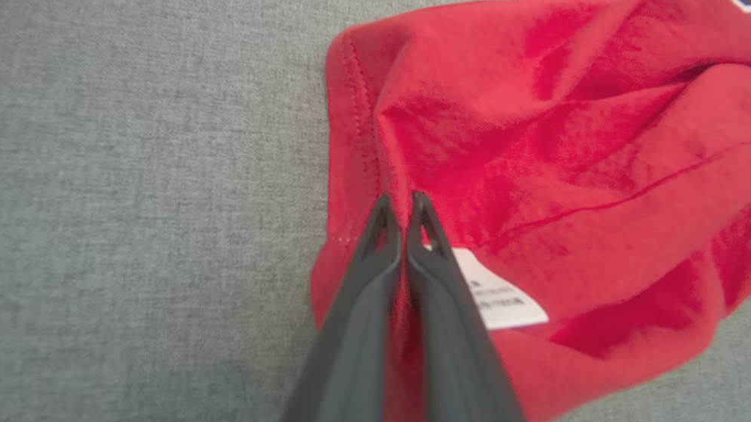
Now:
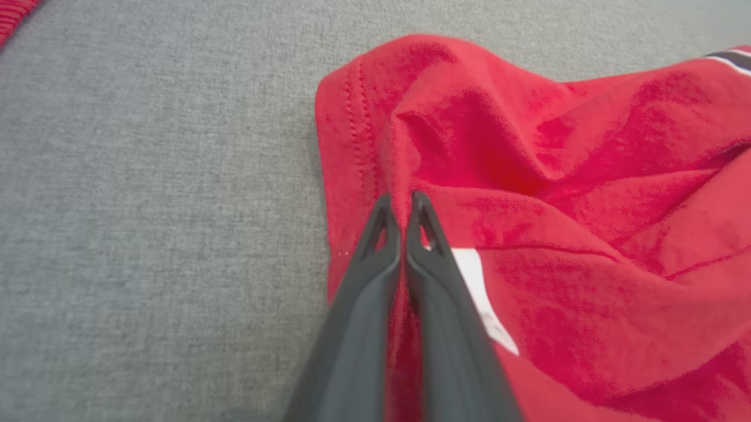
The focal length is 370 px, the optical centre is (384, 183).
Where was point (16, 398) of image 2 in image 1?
[12, 243]
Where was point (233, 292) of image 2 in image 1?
[218, 161]
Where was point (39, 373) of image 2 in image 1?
[33, 221]
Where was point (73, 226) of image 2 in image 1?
[61, 95]
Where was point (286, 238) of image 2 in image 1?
[269, 118]
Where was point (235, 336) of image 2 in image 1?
[221, 199]
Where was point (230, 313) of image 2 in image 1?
[217, 179]
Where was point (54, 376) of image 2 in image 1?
[48, 224]
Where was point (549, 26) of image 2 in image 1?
out of view
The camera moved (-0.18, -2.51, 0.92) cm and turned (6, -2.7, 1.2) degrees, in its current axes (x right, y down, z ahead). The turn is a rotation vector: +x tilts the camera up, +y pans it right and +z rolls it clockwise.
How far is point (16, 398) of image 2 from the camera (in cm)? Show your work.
Match in image 1: (12, 243)
Lens distortion: too large to triangulate
Depth by eye ≈ 8.3 cm
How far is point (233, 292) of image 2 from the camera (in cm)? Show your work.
Match in image 1: (218, 161)
Lens distortion: small
With the camera's turn undone = (218, 161) rotated by (-6, 2.7, -1.2) degrees = (239, 203)
Shift in y = 203 − 292 = -89 px
Pixels from centre = 203 − 183 = 20 px
Depth = (focal length × move down − pixels from centre × move ahead) / shift = (370 × (-2.51) − 20 × 0.92) / (-89) = (-928.7 − 18.4) / (-89) = -947.1 / (-89) = 10.6 cm
